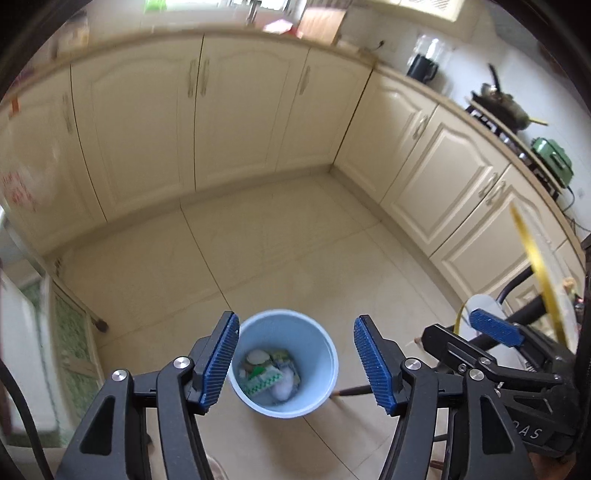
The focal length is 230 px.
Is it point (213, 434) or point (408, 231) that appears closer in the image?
point (213, 434)

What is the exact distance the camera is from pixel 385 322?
0.97 metres

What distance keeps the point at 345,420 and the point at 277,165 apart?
1.24 m

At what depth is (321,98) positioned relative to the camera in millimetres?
1064

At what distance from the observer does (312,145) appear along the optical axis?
1321 mm

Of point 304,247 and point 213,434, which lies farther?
point 304,247

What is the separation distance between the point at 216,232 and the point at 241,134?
45.7 centimetres

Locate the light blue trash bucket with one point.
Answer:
(324, 345)

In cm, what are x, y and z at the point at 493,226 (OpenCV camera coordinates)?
(94.7, -8.3, 88.0)

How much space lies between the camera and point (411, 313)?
103.6 cm

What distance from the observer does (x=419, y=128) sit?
1044 millimetres

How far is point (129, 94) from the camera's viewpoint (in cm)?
53.8

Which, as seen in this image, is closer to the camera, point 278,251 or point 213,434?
point 213,434

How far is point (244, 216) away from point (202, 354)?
1140 millimetres

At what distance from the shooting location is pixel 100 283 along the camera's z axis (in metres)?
0.74

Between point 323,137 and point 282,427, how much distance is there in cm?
140.4

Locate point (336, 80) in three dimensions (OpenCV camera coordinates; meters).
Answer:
(0.204, -0.802, 1.016)

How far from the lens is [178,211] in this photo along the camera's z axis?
3.583 ft
